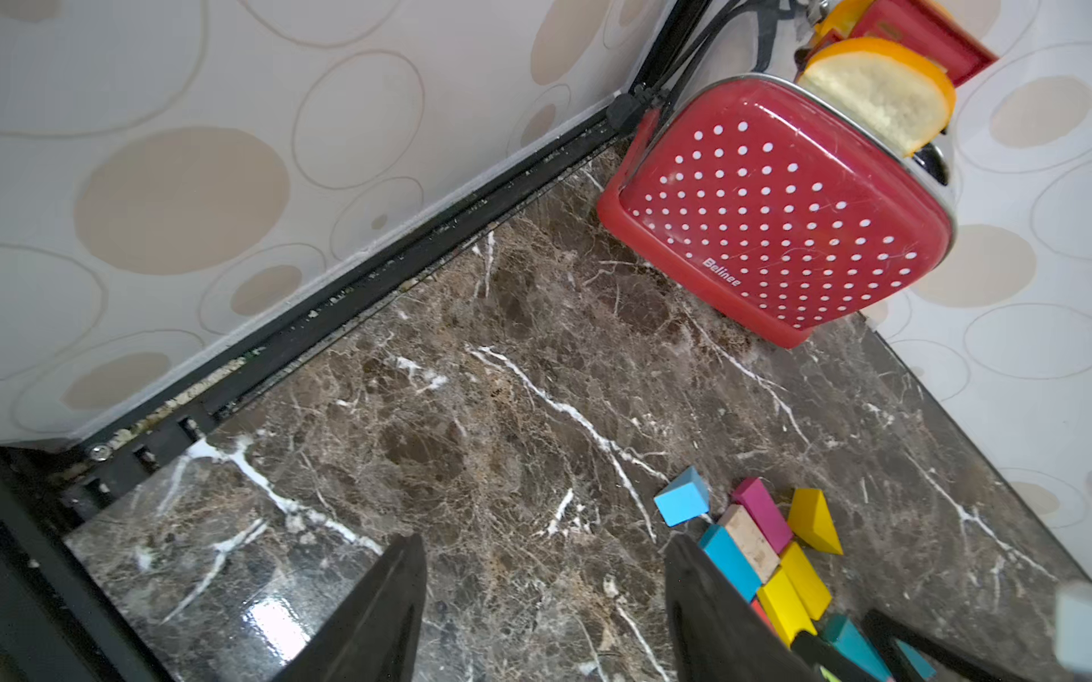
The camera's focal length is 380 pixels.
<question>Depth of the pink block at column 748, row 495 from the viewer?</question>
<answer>Depth: 37.2 cm.</answer>
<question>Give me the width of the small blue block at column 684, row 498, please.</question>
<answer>I'd put it at 4.7 cm.</answer>
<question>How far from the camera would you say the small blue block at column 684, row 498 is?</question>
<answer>I'd say 34.5 cm.</answer>
